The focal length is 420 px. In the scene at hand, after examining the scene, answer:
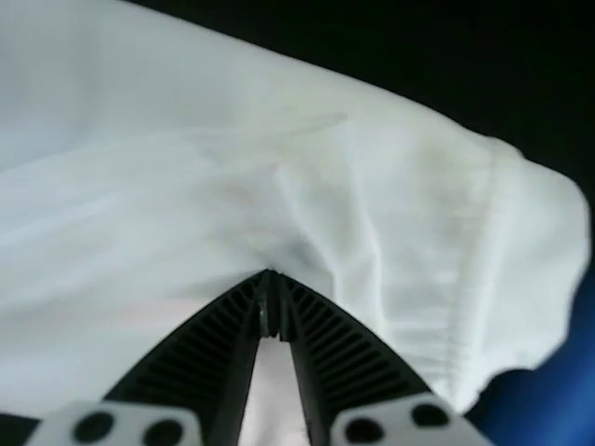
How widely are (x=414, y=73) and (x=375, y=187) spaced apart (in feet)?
0.120

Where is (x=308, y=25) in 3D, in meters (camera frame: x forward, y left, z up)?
(0.118, -0.003, 0.055)

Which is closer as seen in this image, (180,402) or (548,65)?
(180,402)

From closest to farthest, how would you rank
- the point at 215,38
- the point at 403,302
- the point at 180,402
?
the point at 180,402 < the point at 215,38 < the point at 403,302

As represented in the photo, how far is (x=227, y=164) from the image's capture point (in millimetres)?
133

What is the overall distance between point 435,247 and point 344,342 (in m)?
0.059

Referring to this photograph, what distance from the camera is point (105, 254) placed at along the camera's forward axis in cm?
13.5

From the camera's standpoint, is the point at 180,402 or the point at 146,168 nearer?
the point at 180,402

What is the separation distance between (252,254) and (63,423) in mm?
76

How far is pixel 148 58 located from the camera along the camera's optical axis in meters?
0.118

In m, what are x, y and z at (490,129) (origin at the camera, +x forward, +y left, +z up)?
(0.129, -0.058, 0.028)

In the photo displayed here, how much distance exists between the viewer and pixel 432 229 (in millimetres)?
146

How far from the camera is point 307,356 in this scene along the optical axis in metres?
0.104

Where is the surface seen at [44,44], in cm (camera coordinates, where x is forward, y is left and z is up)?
(11.4, 6.9, 4.9)

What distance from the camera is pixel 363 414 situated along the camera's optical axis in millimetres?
83

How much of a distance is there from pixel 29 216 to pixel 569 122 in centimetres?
16.5

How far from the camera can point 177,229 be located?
137 millimetres

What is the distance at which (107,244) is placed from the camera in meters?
0.134

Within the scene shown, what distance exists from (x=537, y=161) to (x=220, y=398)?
0.115m

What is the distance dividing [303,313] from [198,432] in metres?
0.045

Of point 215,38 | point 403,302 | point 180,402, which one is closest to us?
point 180,402

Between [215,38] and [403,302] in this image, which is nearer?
[215,38]

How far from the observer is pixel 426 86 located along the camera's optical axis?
0.124m
